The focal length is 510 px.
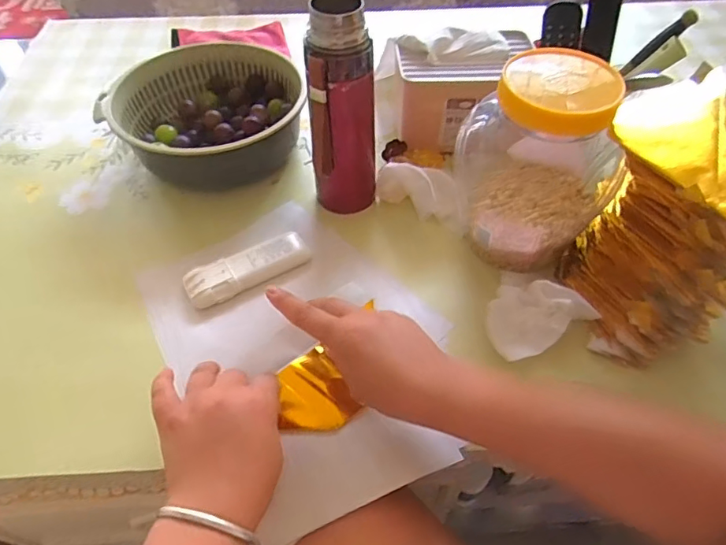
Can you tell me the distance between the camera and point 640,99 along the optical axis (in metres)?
0.520

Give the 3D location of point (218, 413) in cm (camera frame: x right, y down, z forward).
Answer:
(-9.7, 9.5, 34.5)

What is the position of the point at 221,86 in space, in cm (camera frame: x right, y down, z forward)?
(-18.8, -24.7, 69.0)

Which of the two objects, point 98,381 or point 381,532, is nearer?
point 381,532

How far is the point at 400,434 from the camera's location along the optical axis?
40.9 cm

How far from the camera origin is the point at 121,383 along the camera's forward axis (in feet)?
1.518

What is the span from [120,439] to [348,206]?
1.050 ft

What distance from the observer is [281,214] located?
58.5 cm

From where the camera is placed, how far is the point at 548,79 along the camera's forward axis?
1.371 ft

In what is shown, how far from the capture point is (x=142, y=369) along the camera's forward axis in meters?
0.466

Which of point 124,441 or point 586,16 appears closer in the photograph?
point 124,441

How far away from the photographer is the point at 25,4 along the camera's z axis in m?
2.142

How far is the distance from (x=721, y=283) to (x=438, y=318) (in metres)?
0.232

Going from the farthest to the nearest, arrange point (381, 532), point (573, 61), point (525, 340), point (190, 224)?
1. point (190, 224)
2. point (525, 340)
3. point (573, 61)
4. point (381, 532)

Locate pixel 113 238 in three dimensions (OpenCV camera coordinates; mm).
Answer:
(-271, -37, 565)

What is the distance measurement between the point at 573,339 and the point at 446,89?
0.311 meters

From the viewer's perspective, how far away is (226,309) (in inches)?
19.55

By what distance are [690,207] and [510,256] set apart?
16.3 centimetres

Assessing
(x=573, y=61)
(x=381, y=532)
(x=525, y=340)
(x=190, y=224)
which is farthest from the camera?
(x=190, y=224)

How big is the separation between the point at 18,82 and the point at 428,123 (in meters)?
0.620

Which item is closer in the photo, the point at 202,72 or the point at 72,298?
the point at 72,298

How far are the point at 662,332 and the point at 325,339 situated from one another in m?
0.293

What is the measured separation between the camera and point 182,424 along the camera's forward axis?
352 mm
